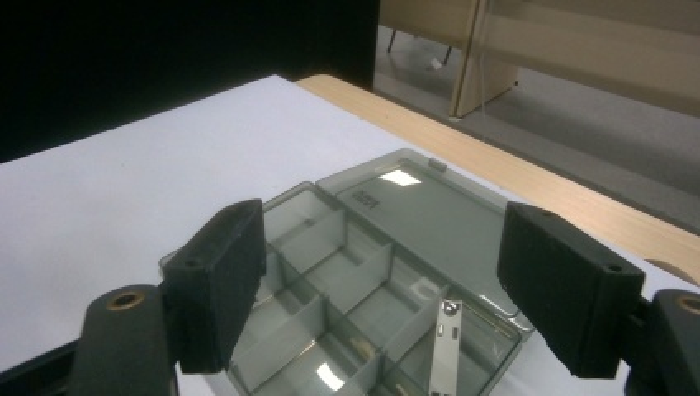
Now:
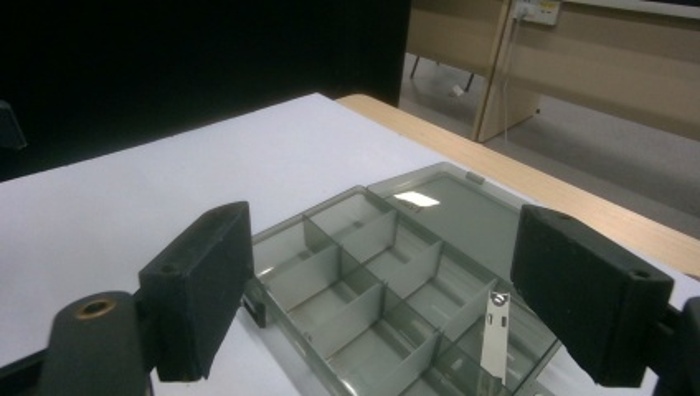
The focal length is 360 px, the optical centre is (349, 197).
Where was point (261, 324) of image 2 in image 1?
hidden
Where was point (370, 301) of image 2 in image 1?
[311, 314]
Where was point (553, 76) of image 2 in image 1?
[530, 47]
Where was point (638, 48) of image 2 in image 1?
[613, 16]
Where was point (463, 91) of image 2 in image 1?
[441, 64]
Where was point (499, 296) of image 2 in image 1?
[451, 304]
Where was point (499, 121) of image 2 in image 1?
[477, 95]
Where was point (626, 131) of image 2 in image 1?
[603, 101]
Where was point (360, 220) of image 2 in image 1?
[312, 218]
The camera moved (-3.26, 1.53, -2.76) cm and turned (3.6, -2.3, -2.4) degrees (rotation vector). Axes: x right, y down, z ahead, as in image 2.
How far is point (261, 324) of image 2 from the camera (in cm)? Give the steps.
In image 1: hidden, so can't triangulate
Estimated depth ≈ 25.1 cm
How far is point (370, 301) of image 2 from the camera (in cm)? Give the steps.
In image 1: (311, 314)
Lens distortion: small
Corrected for the turn = (311, 314) rotated by (-3.6, 2.3, 2.4) degrees = (319, 338)
Shift in x = 319 - 370 = -51 px
Pixels from centre = 319 - 349 = -30 px
Depth = (focal length × move right - pixels from centre × move ahead) / shift = (360 × (-3.26) - (-30) × (-2.76)) / (-51) = (-1173.6 - 82.8) / (-51) = -1256.4 / (-51) = 24.6 cm
